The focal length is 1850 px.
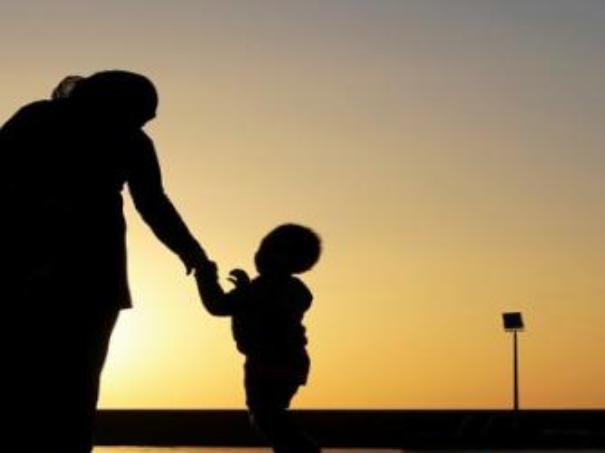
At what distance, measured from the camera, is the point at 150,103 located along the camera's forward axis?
11064 mm

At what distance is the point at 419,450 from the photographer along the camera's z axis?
1267 inches

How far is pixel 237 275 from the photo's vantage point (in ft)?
38.5

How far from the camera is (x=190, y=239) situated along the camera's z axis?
11.2 m

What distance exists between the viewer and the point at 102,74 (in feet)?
36.1
